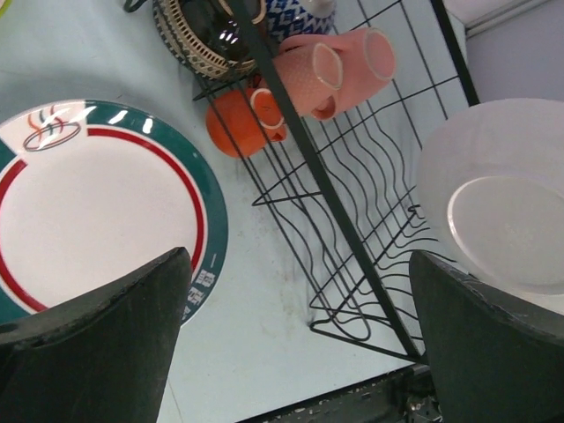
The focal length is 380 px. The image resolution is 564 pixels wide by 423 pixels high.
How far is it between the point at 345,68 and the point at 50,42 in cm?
26.4

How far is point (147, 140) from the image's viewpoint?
33.2 centimetres

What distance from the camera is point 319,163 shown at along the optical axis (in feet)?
0.91

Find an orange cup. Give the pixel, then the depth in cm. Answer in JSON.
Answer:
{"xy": [239, 122], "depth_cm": 34.4}

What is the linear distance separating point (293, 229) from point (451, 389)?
349 mm

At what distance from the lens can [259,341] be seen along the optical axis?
0.41 meters

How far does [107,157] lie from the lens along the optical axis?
316 millimetres

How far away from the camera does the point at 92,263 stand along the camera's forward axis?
30.0 centimetres

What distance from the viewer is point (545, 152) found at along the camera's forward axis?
0.24 m

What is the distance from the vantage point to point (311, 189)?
471 mm

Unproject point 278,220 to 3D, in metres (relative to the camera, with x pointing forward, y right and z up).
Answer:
(0.410, -0.004, -0.010)

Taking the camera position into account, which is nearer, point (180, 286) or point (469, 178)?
point (180, 286)

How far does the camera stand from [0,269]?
261 millimetres

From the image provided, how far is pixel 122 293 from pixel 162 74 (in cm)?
32.2

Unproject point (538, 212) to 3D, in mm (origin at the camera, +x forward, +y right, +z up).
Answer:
(257, 182, -1)

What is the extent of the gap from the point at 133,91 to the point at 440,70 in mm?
627

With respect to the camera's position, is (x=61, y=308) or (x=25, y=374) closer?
(x=25, y=374)

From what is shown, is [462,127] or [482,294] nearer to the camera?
[482,294]
